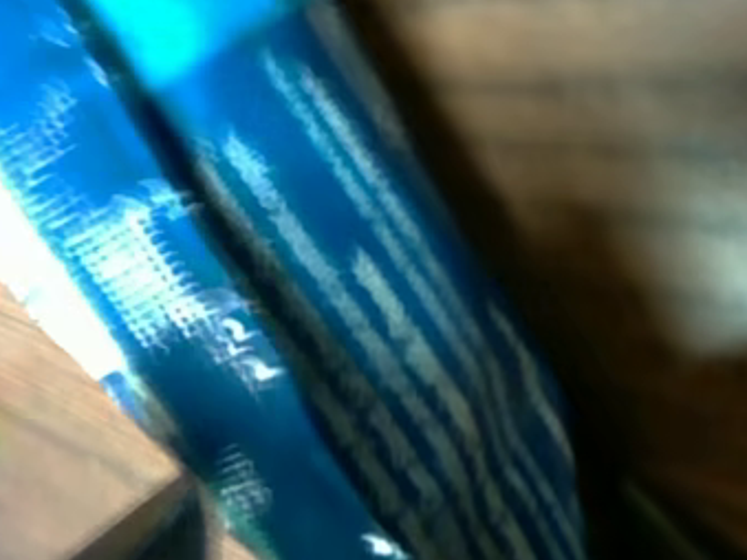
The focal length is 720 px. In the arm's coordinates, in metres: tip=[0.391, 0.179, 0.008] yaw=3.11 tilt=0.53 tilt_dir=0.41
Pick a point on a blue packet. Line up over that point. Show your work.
Blue packet: pixel (56, 18)
Spot straight below the gripper: (461, 423)
Offset right in the image ≈ -0.027 m
Offset up in the image ≈ 0.065 m
Image right, in the arm's axes = (cos(yaw), sin(yaw)) = (cos(3.11), sin(3.11)) = (-1.000, 0.032)
Image up, in the arm's axes = (-sin(yaw), cos(yaw)) = (-0.032, -1.000)
Move = offset right · image right + offset up · image up = -0.027 · (-1.000, 0.032) + 0.065 · (-0.032, -1.000) = (0.025, -0.066) m
Target = tip + move = (0.391, 0.179) + (0.025, -0.066) = (0.416, 0.113) m
Distance to move = √(0.025² + (-0.066)²) = 0.071 m
Lined up before the move (within 0.02 m)? 0.071 ≥ 0.02, so no
